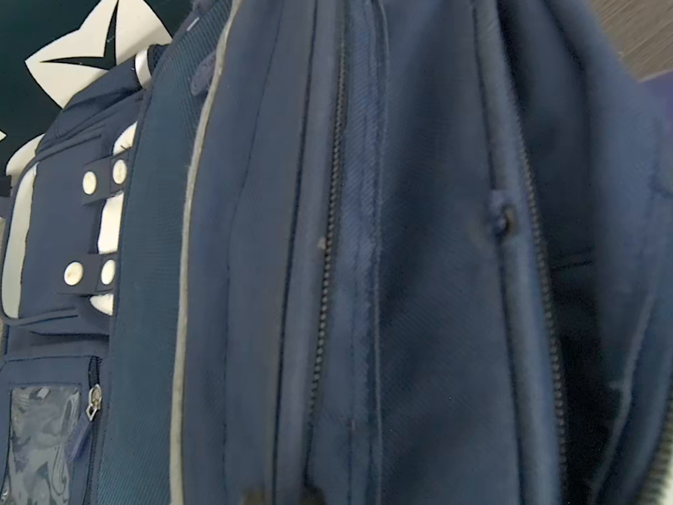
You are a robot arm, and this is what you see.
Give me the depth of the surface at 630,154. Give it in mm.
About 100 mm
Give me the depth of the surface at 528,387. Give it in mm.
About 88 mm
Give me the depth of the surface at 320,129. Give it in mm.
About 99 mm
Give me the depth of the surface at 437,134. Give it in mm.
About 113 mm
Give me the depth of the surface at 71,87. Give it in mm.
About 399 mm
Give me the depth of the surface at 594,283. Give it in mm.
About 102 mm
